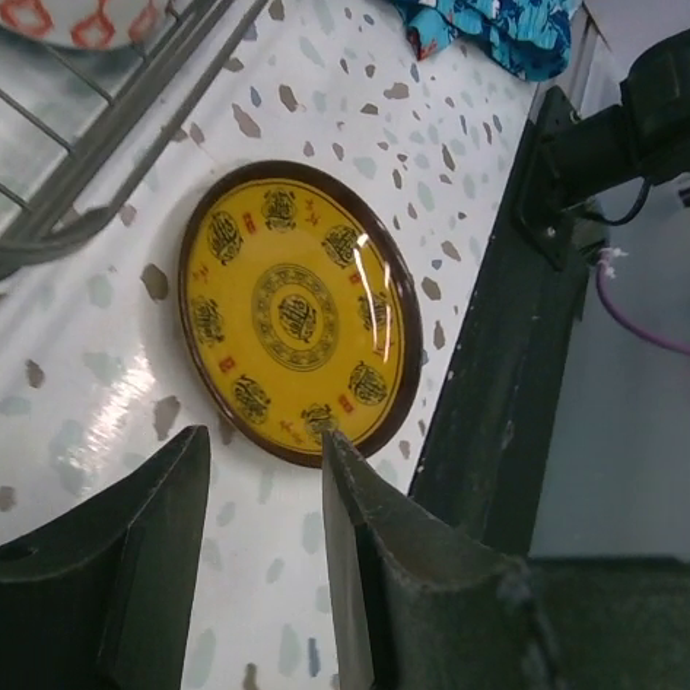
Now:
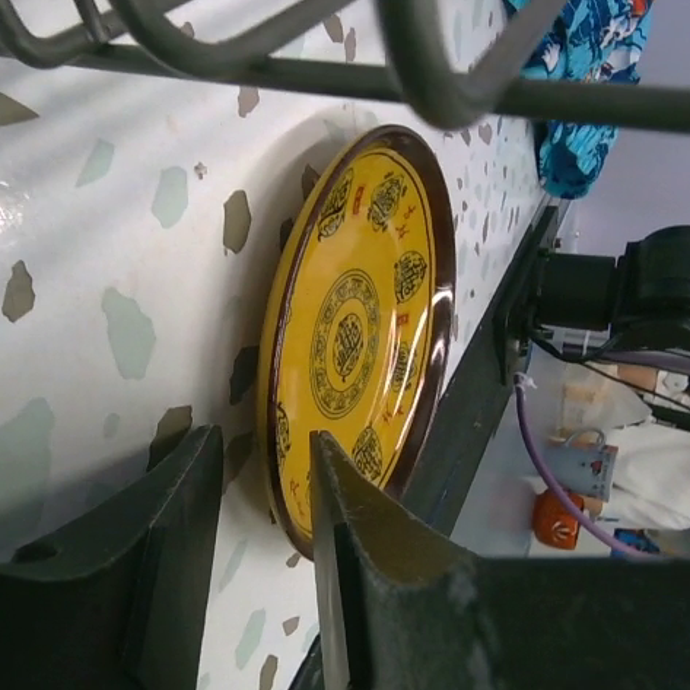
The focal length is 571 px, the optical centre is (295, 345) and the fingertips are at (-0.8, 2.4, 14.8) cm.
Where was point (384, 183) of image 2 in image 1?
[268, 200]
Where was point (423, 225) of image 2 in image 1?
[330, 205]
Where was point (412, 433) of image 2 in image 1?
[406, 356]
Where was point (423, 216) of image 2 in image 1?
[325, 200]
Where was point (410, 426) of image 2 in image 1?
[404, 351]
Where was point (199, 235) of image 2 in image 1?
[130, 301]
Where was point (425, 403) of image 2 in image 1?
[411, 328]
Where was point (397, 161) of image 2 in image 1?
[266, 183]
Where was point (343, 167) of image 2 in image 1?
[202, 216]
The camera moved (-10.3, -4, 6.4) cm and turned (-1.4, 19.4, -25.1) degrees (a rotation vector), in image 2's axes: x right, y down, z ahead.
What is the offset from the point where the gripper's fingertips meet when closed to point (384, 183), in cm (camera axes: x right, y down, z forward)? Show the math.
Same point in image 1: (268, 200)
Lens distortion: small
Without the rotation = (268, 200) rotated by (1.4, -19.4, 25.1) degrees = (143, 136)
Parallax in x = 143 − 384 = -241 px
Pixels from centre = 143 − 295 = -152 px
Depth = (focal length × move right − pixels from centre × move ahead) / parallax = (571 × (-10.3) − (-152) × 6.4) / (-241) = (-5881.3 − (-972.8)) / (-241) = -4908.5 / (-241) = 20.4 cm
Right of the camera = (x − centre x) × depth / focal length = (384 − 295) × 20.4 / 571 = 3.2 cm
Down from the camera = (y − centre y) × depth / focal length = (183 − 345) × 20.4 / 571 = -5.8 cm
From the fingertips = (right, down, depth) − fingertips = (3.2, -5.8, 20.4) − (-0.8, 2.4, 14.8) = (4.0, -8.2, 5.6) cm
Between the fingers? no
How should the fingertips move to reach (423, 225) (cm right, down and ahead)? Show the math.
Same point in image 1: (330, 205)
Lens distortion: small
Without the rotation = (330, 205) rotated by (1.4, -19.4, 25.1) degrees = (201, 174)
Parallax in x = 201 − 423 = -222 px
Pixels from centre = 201 − 295 = -94 px
Depth = (focal length × move right − pixels from centre × move ahead) / parallax = (571 × (-10.3) − (-94) × 6.4) / (-222) = (-5881.3 − (-601.6)) / (-222) = -5279.7 / (-222) = 23.8 cm
Right of the camera = (x − centre x) × depth / focal length = (423 − 295) × 23.8 / 571 = 5.3 cm
Down from the camera = (y − centre y) × depth / focal length = (225 − 345) × 23.8 / 571 = -5.0 cm
From the fingertips = (right, down, depth) − fingertips = (5.3, -5.0, 23.8) − (-0.8, 2.4, 14.8) = (6.1, -7.4, 9.0) cm
Between the fingers? no
